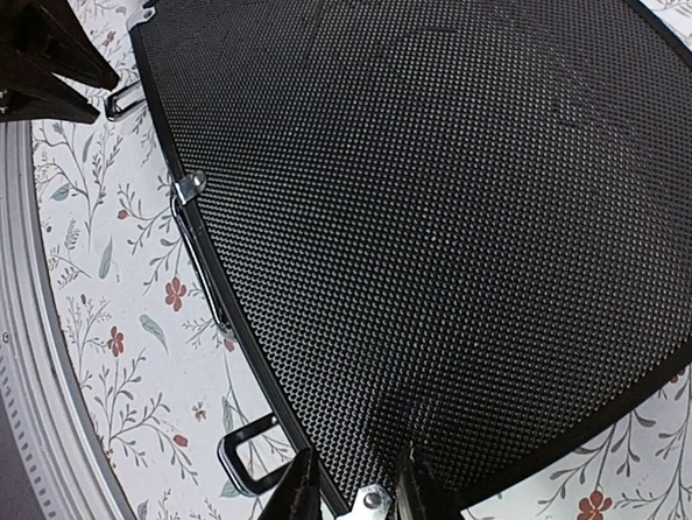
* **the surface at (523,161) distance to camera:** 4 inches.
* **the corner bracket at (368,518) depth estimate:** 4 inches.
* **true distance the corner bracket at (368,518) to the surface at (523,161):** 5 inches.
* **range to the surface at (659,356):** 4 inches.
